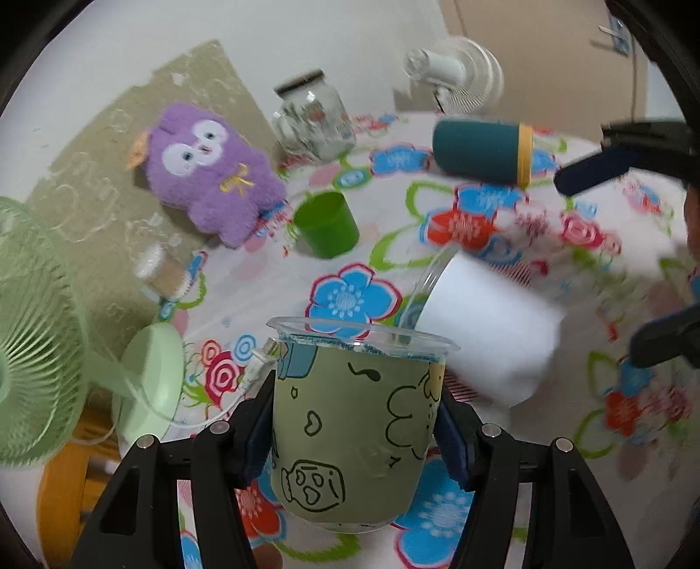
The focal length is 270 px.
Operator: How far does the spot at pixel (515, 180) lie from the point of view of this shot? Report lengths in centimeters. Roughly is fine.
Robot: Estimated at 21 centimeters.
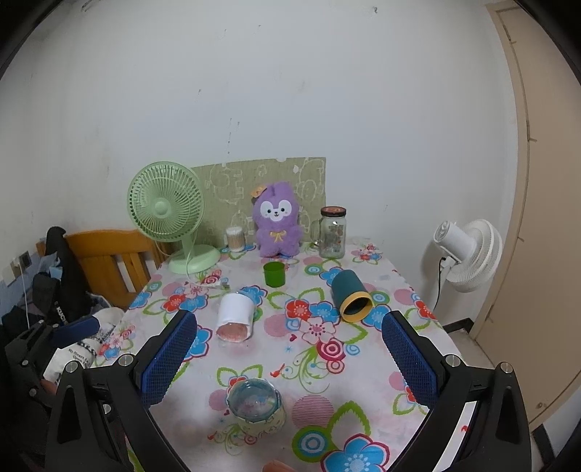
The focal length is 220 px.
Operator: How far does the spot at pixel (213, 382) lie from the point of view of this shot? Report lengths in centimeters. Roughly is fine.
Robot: Estimated at 29 centimeters.
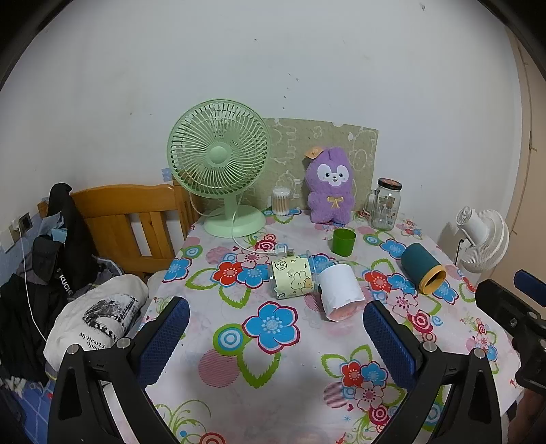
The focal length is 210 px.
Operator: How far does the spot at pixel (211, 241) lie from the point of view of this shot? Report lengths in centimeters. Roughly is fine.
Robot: Estimated at 50 centimeters.
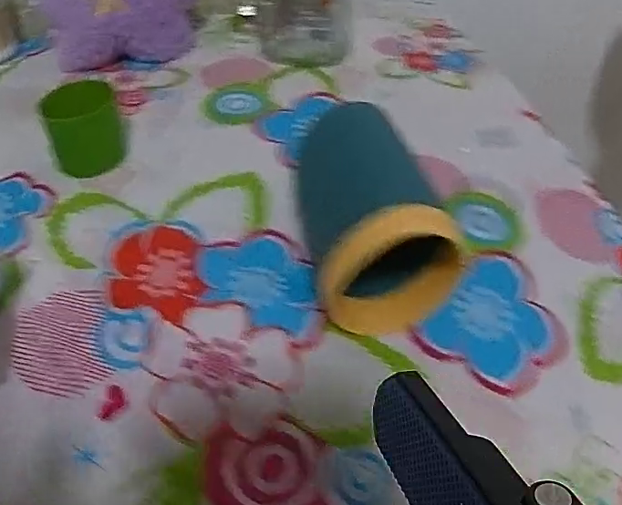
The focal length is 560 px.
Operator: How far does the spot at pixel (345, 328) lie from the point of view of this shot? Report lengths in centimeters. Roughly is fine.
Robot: Estimated at 25 centimeters.
